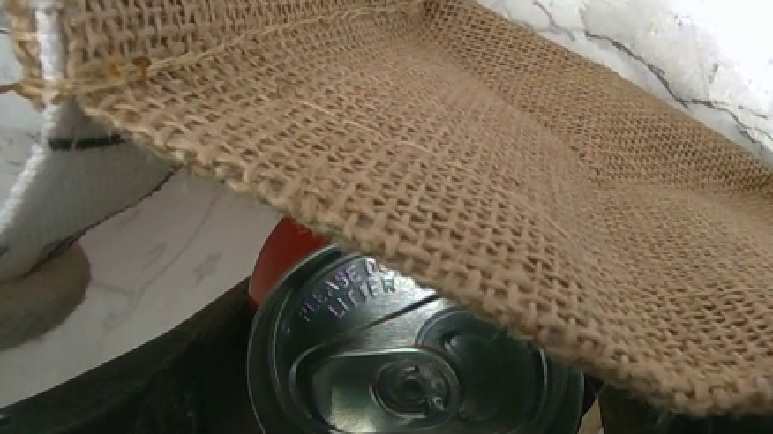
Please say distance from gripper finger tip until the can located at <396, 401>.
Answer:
1.7in.
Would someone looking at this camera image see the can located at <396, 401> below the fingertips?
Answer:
Yes.
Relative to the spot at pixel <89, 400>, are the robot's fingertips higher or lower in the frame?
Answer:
Higher.
